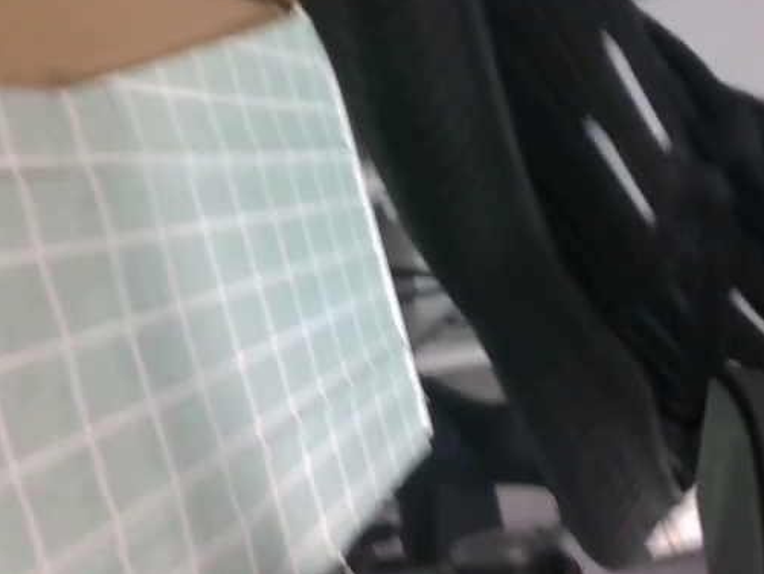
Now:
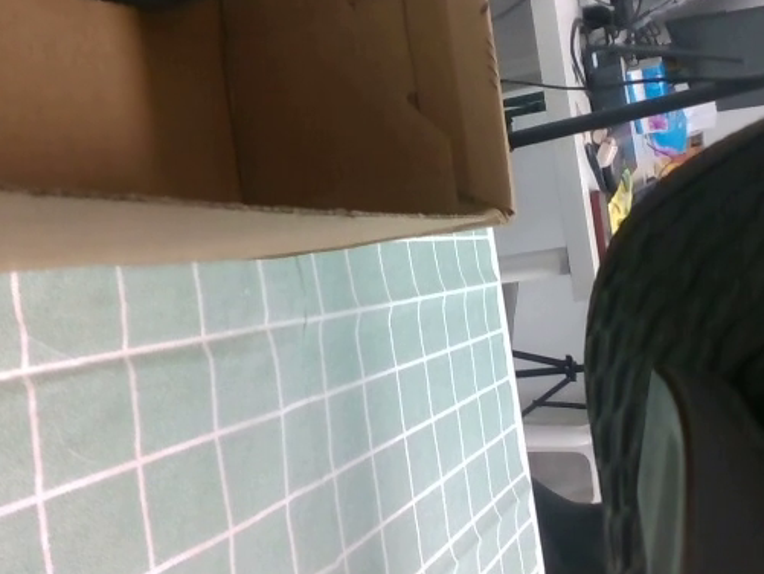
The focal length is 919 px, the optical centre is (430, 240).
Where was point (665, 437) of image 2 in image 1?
on the gripper
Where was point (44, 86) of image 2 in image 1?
out of view
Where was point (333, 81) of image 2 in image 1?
out of view
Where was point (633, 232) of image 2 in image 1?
moved
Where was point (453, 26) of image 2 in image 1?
out of view
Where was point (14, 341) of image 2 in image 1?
out of view
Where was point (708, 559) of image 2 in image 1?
on the gripper
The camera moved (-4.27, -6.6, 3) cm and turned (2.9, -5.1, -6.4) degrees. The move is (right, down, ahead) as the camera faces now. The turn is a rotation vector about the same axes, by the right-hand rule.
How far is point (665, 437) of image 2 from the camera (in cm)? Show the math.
Match in image 1: it moves with the camera, so can't triangulate
Depth by eye ≈ 9.1 cm
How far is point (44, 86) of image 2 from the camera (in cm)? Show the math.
Match in image 1: out of view, so can't triangulate
Depth by eye ≈ 29.6 cm
